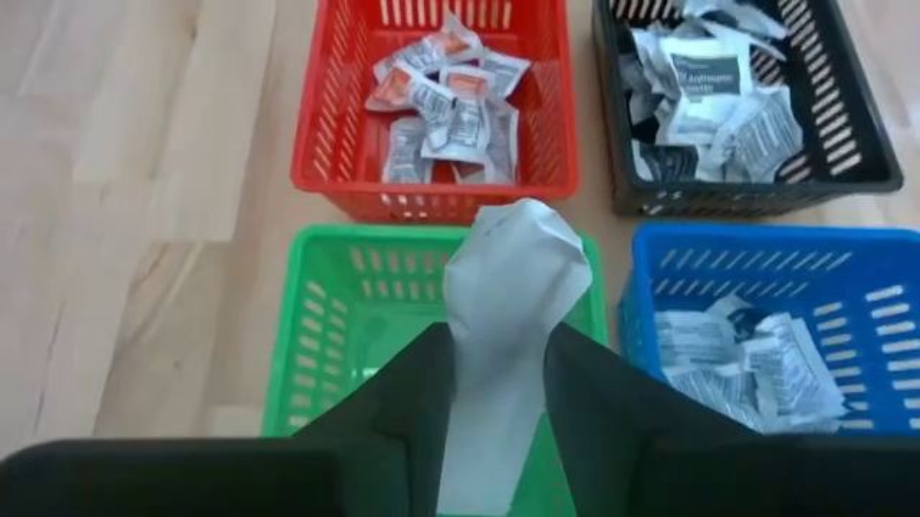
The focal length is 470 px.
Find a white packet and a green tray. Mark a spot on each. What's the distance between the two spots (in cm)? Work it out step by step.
White packet: pixel (506, 65), depth ≈ 25.6 cm
Green tray: pixel (362, 300), depth ≈ 21.6 cm
Offset in the image plane ≈ 14.5 cm
Depth offset = 25.6 − 21.6 = 4.0 cm
Distance = √(offset in the image plane² + depth offset²) = √(14.5² + 4.0²) = 15.0 cm
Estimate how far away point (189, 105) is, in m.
0.259
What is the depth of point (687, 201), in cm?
20.6
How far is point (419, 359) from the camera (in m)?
0.081
